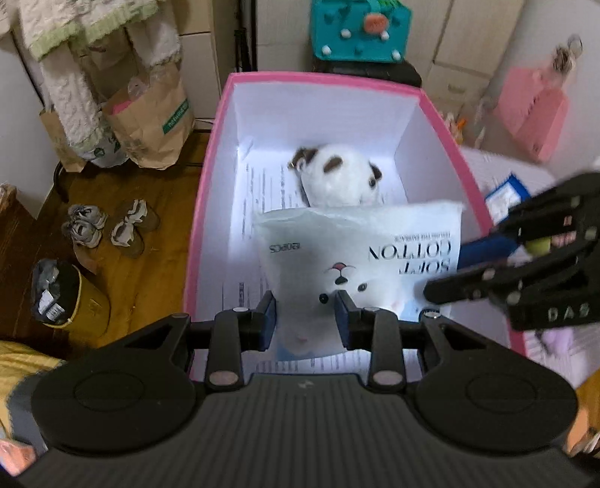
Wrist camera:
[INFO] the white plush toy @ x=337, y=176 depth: 24 cm.
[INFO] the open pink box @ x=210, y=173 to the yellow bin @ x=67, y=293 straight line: 76 cm.
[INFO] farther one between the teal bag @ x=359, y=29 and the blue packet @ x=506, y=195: The teal bag.
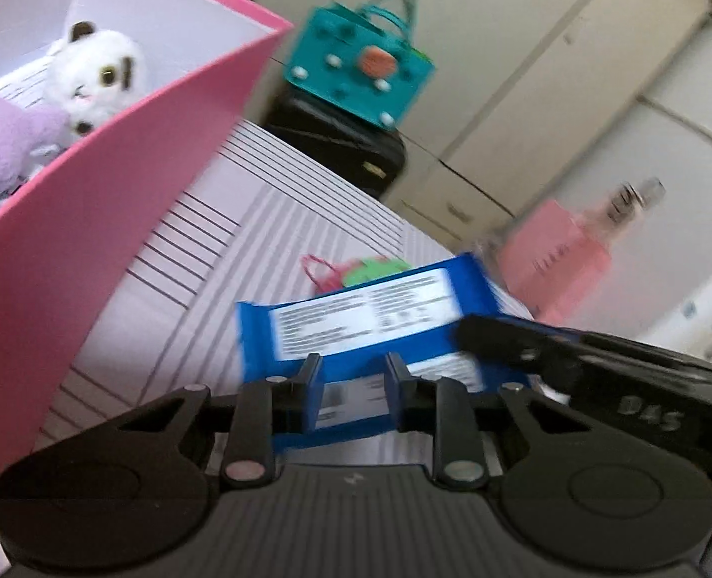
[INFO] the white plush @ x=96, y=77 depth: 14 cm.
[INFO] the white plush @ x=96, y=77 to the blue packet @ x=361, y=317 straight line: 19 cm.
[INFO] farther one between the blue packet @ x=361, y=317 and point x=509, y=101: Point x=509, y=101.
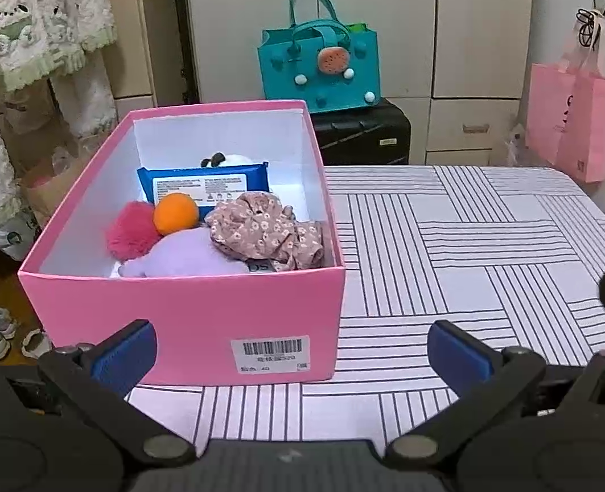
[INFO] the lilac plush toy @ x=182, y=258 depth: 33 cm.
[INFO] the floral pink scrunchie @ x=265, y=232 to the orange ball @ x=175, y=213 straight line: 9 cm.
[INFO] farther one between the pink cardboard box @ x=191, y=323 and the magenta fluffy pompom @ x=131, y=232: The magenta fluffy pompom.
